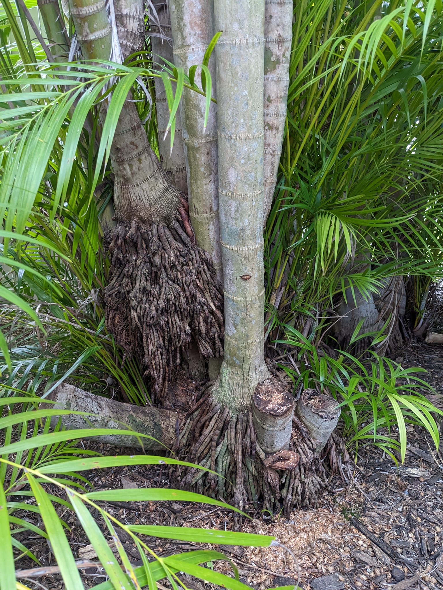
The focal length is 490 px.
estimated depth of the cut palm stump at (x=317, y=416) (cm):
114.0
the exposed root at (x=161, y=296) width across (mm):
262
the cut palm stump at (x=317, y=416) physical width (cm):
9.7
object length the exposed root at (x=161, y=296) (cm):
39.8
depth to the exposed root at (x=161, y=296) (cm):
109.4
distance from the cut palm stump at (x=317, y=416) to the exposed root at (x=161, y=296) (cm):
45.5
